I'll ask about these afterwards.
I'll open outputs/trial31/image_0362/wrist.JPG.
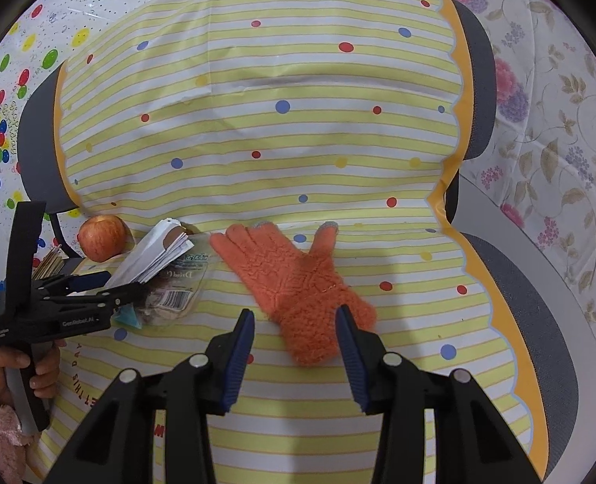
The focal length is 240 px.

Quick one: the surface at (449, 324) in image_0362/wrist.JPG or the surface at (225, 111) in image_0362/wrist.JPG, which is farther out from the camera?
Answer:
surface at (225, 111) in image_0362/wrist.JPG
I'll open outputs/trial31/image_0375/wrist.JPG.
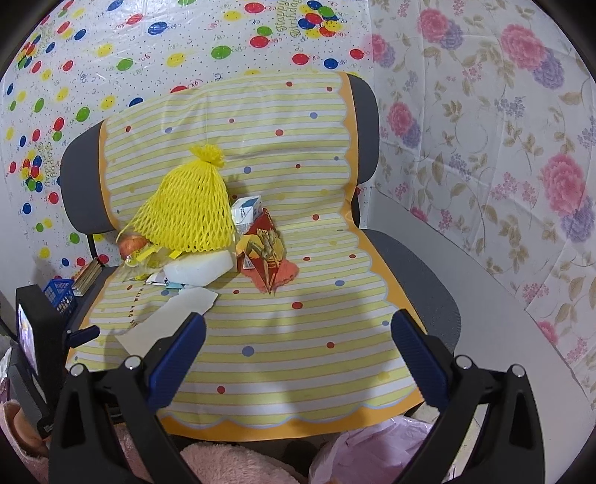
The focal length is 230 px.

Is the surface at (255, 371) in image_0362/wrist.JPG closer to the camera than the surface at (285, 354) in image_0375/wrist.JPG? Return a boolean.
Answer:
true
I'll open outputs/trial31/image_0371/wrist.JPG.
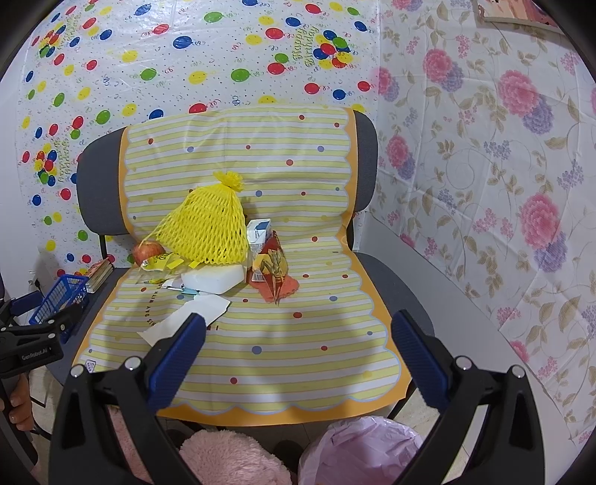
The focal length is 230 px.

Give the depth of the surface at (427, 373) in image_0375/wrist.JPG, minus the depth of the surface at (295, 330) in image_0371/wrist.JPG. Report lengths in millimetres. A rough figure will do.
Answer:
-281
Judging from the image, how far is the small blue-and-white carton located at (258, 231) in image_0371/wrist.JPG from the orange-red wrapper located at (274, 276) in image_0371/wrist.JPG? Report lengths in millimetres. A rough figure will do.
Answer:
79
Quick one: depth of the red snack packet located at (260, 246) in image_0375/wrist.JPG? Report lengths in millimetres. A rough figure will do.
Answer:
310
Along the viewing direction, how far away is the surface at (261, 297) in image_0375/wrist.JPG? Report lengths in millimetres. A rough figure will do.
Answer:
334
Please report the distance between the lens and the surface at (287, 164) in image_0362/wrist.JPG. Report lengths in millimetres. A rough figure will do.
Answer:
264
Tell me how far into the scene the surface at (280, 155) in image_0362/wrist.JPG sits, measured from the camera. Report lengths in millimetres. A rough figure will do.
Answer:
255
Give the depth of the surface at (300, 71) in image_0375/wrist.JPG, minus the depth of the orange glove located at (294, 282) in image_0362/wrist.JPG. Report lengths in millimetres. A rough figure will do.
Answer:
164
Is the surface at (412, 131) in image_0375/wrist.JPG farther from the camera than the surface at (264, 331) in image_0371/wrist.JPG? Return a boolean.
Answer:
true
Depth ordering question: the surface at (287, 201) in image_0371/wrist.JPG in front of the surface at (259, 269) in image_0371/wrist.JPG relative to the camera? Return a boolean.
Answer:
false
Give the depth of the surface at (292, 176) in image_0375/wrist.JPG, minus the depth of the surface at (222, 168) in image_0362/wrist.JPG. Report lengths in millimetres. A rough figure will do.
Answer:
186
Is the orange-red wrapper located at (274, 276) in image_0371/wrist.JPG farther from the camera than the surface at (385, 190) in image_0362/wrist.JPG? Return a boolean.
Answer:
true
